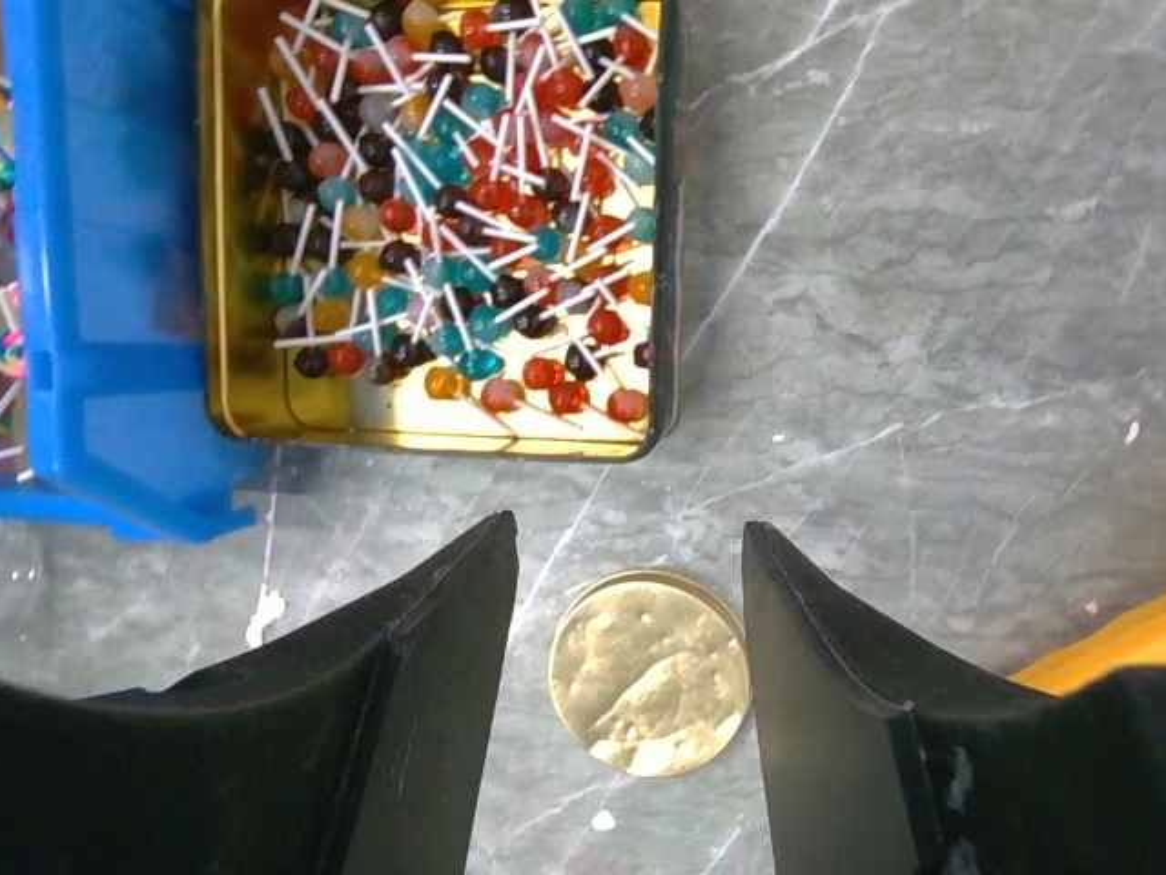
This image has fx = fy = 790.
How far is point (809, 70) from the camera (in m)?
0.29
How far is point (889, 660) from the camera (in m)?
0.08
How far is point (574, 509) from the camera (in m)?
0.33
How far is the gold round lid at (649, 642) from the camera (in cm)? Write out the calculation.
Actual span: about 8.6 cm
Edge pixels: (649, 569), (649, 775)
Apparent span = 775 - 569 = 206 px
Distance from the camera = focal length * actual span / apparent span = 790 * 8.6 / 206 = 33.0 cm
